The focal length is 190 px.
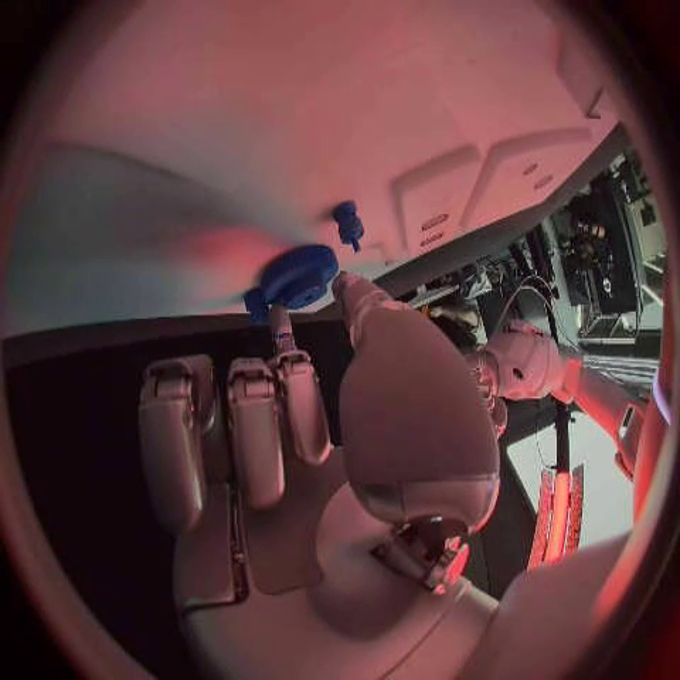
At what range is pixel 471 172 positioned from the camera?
80mm

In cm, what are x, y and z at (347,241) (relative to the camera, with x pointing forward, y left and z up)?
(9.8, -0.7, 4.3)

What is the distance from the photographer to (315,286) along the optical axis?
0.130 metres

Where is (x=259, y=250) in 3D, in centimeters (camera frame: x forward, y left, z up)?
(9.8, 4.3, 4.1)

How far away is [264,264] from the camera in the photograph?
11.5 cm

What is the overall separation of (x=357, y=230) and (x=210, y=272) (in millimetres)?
85

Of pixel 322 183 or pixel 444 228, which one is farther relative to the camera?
pixel 444 228

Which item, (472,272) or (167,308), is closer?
(167,308)

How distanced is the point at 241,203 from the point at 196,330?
0.170 metres

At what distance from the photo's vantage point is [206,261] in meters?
0.083

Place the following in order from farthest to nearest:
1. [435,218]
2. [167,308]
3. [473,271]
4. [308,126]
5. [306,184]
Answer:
[473,271], [435,218], [167,308], [306,184], [308,126]

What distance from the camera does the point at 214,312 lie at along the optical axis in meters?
0.145

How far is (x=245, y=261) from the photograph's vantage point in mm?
101

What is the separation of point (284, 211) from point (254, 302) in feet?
0.258

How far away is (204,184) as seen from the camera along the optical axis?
46mm

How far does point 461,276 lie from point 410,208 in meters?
1.466

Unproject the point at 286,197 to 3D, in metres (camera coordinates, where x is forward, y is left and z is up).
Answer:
(0.071, 0.021, 0.049)

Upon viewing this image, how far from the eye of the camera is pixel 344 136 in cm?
5.2

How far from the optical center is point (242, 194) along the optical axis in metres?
0.059

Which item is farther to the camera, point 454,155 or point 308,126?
point 454,155

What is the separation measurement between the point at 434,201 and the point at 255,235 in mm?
109

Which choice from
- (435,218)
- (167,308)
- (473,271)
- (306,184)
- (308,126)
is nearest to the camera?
(308,126)

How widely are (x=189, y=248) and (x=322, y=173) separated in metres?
0.064
